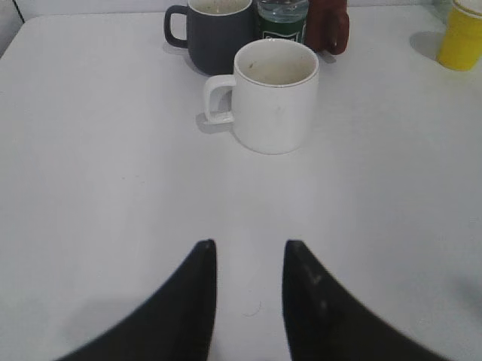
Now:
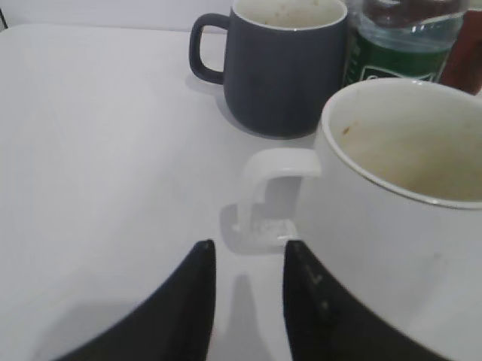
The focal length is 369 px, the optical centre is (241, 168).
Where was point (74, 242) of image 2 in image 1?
[123, 138]
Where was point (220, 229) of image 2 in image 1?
[196, 125]
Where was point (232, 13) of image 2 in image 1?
[188, 6]
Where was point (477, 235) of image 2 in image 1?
[292, 98]
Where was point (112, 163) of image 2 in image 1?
[130, 100]
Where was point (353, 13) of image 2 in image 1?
[254, 3]
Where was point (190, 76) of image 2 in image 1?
[165, 44]
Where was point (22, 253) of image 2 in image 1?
[98, 144]
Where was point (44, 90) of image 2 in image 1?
[73, 62]
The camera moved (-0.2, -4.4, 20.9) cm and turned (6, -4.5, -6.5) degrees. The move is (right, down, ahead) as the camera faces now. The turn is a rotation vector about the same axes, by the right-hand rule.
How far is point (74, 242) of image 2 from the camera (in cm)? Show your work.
In image 1: (123, 138)
Lens distortion: small
With the camera's turn undone = (123, 138) rotated by (-6, 4.5, 6.5) degrees = (157, 166)
Shift in x = 157 - 74 = 83 px
Pixels from centre = 157 - 241 = -84 px
Depth = (focal length · move right - pixels from centre · move ahead) / shift = (369 · (-0.2) - (-84) · 20.9) / 83 = (-73.8 - (-1755.6)) / 83 = 1681.8 / 83 = 20.3 cm
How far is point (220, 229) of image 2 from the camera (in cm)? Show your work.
In image 1: (196, 125)
Lens distortion: small
With the camera's turn undone = (196, 125) rotated by (-6, 4.5, 6.5) degrees = (228, 161)
Shift in y = 161 - 229 = -68 px
Pixels from centre = 161 - 168 = -7 px
Depth = (focal length · move down - pixels from centre · move ahead) / shift = (369 · (-4.4) - (-7) · 20.9) / (-68) = (-1623.6 - (-146.3)) / (-68) = -1477.3 / (-68) = 21.7 cm
